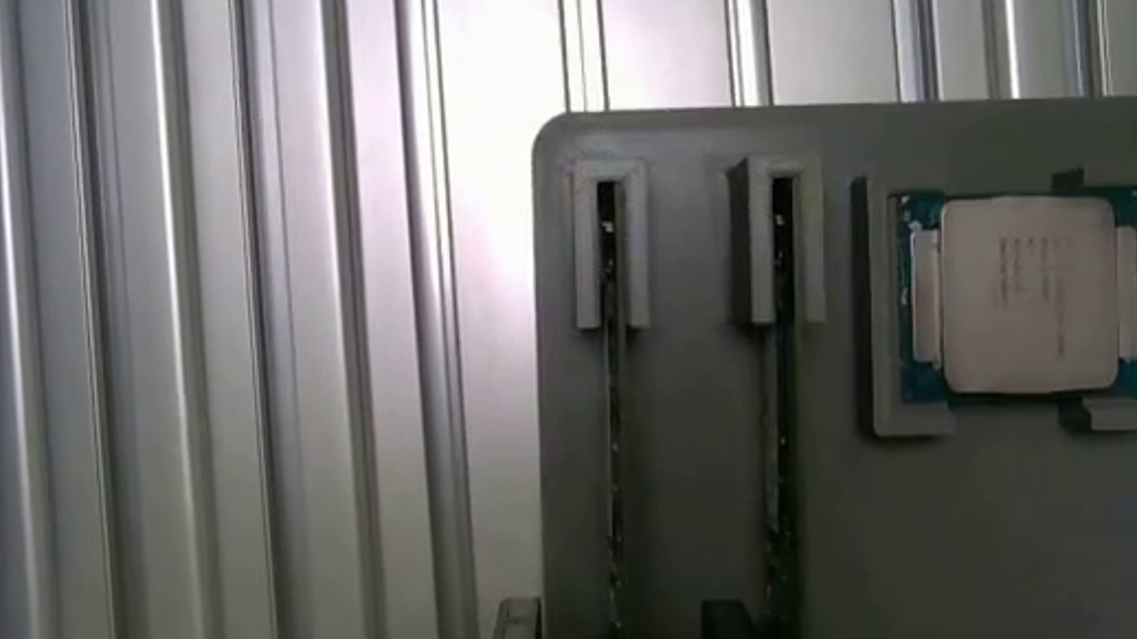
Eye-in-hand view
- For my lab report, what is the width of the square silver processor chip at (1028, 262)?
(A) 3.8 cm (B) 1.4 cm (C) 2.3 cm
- A
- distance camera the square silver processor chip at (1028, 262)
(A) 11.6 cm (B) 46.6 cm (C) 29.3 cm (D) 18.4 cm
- D
